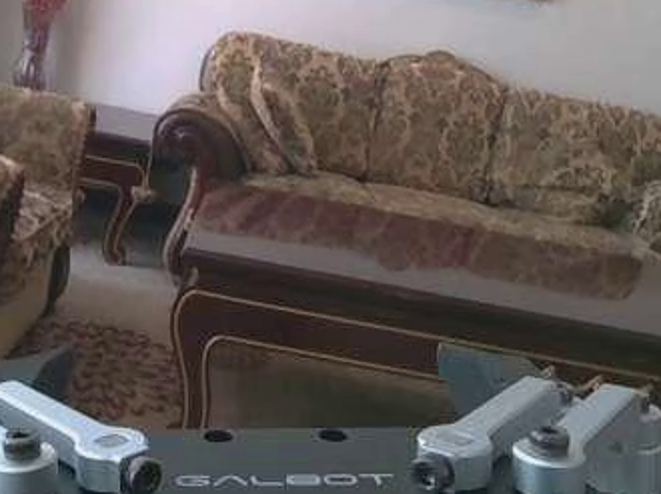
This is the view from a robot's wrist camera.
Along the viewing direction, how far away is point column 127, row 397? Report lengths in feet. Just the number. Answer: 6.7
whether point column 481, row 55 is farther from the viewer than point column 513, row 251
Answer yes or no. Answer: yes
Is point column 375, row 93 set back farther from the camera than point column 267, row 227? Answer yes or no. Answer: yes
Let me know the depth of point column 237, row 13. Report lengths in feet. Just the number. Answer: 11.7
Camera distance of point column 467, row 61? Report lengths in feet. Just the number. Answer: 12.3
